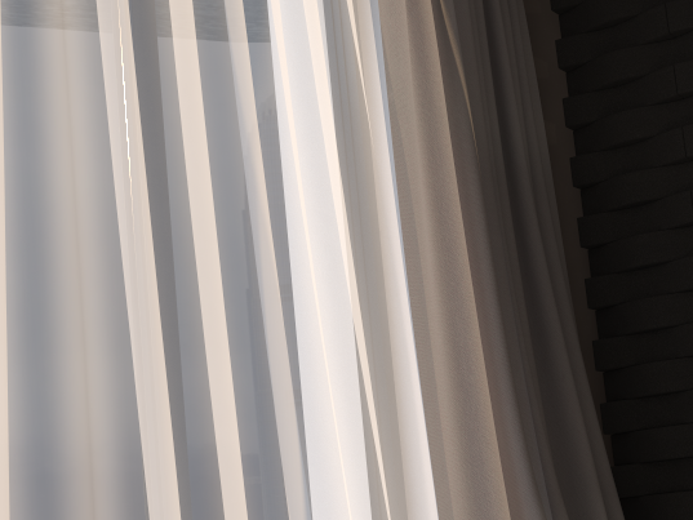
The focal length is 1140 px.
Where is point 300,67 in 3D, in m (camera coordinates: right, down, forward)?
(-0.09, -0.42, 2.58)

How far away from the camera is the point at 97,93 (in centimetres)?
196

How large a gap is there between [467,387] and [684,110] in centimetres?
122

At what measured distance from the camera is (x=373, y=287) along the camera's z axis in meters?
2.68

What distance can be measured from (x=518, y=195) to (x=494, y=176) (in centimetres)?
17

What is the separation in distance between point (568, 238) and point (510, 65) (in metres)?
0.59

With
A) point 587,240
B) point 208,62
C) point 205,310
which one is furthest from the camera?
point 587,240

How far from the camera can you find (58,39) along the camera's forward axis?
6.21 ft

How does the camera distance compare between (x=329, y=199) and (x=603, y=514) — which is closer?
(x=329, y=199)

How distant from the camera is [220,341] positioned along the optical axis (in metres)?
2.04

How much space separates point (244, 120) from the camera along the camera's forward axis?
2.27 meters

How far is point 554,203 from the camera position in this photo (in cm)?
364

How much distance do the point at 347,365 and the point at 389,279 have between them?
0.30 metres

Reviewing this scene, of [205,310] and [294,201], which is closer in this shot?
[205,310]

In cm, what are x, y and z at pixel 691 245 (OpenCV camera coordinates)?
(104, -5, 334)

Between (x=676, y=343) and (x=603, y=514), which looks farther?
(x=676, y=343)

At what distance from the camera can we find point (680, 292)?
3.34 m

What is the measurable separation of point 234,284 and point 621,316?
1.62 meters

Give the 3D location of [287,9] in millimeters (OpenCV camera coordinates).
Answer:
(-122, -547, 2592)

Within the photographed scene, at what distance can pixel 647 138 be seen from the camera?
3.47m

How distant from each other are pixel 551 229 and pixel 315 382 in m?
1.42

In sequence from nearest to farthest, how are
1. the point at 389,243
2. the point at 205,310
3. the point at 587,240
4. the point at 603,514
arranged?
the point at 205,310, the point at 389,243, the point at 603,514, the point at 587,240

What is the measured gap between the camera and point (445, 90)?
3092 millimetres
